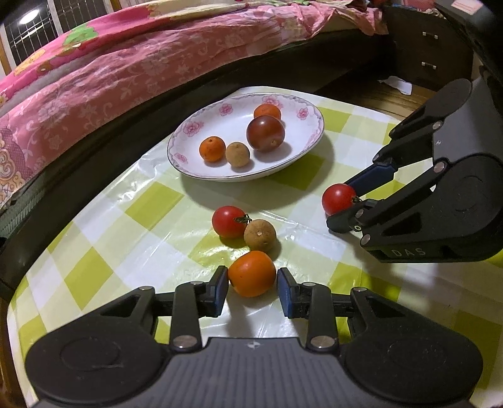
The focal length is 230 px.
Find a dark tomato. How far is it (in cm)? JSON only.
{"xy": [266, 132], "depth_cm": 23.0}
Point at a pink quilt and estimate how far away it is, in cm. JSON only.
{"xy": [126, 63], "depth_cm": 23.9}
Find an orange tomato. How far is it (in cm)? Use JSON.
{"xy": [251, 274], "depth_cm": 13.9}
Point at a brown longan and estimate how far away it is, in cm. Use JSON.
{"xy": [260, 235], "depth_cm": 17.1}
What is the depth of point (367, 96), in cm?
88.2
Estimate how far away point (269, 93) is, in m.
0.30
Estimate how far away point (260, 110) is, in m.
0.27
